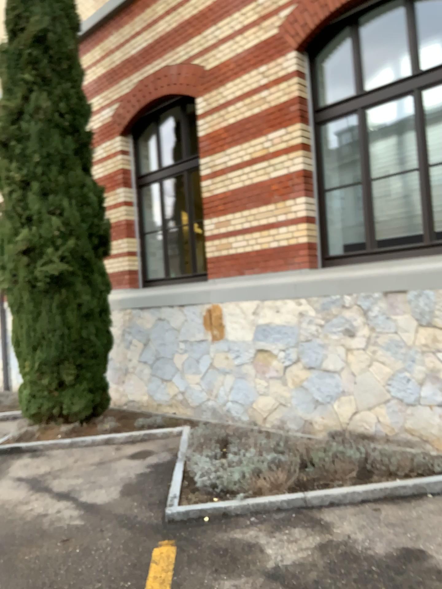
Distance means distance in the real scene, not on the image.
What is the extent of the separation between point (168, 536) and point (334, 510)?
3.74 feet

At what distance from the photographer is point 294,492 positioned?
12.0ft

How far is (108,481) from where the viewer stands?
445 centimetres

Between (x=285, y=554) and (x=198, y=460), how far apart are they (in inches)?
53.0

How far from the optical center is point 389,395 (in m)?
4.56

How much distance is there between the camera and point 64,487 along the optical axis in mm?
4395

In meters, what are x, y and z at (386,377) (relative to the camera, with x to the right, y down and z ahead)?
(1.54, 0.82, 4.57)

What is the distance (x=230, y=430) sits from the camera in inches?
185

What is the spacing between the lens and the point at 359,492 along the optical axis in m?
3.56

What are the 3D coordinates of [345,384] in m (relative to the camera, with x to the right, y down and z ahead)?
(1.23, 0.94, 4.87)

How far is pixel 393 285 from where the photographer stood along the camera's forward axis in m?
4.53

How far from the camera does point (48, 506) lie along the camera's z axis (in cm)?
400

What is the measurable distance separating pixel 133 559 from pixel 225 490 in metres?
0.89

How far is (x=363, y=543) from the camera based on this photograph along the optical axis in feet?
9.69

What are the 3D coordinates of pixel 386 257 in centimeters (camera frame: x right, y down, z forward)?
(168, -31, 499)
